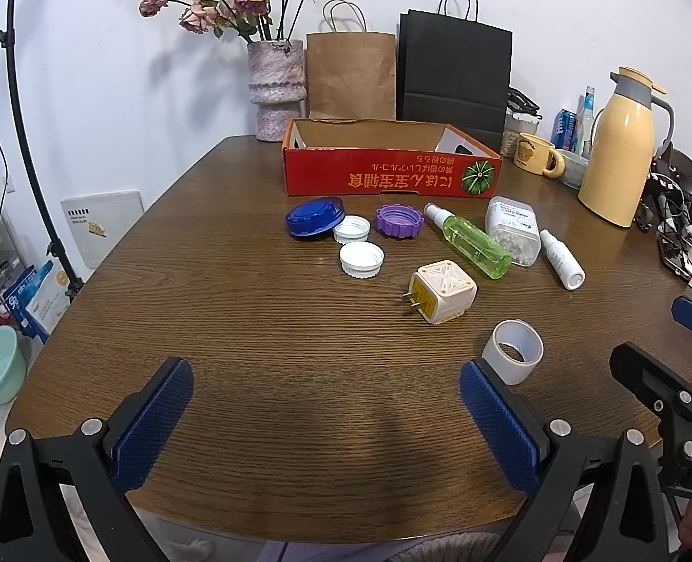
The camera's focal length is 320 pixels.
1. Using depth, how far is the surface at (386, 367) from the surface at (244, 413)? Round it. Write numbers in words.
ten centimetres
2. Using depth, how far is the surface at (132, 209) from the surface at (128, 143)? Round it. Write numbers in words.
twenty-three centimetres
3. Using depth, how far is the surface at (535, 314) from the surface at (371, 201)? Round it. Write numbers in words.
twenty-six centimetres
4. Tell me the distance from the viewpoint to the surface at (132, 209). Round it. Write numbers in words.
eighty-five centimetres
5. Need to know how much deeper the surface at (371, 201) is than the surface at (561, 408). Round it. Write numbers in words.
twenty-four centimetres
